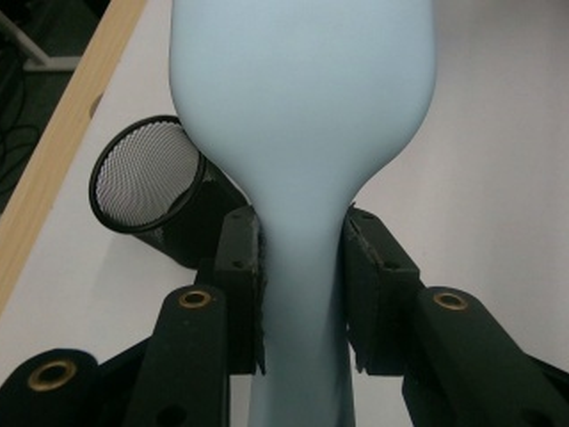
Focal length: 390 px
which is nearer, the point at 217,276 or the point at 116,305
point at 217,276

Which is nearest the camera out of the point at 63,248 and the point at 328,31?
point at 328,31

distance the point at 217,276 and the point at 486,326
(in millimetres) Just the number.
47

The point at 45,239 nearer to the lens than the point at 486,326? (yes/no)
No

